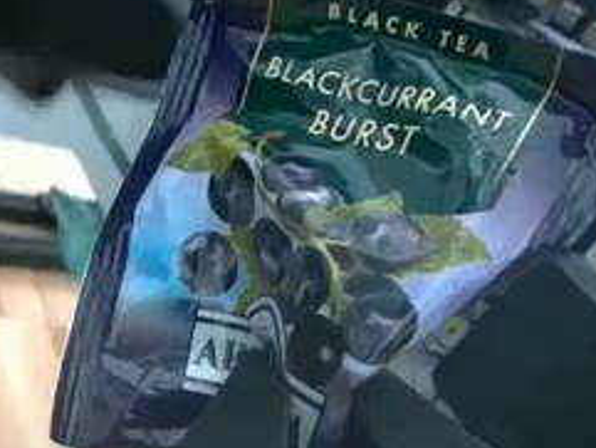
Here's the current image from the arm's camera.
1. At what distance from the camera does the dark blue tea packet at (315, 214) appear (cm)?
11.9cm
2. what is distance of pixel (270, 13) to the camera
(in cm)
12.5cm
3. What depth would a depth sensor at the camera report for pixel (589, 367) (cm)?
223.8cm
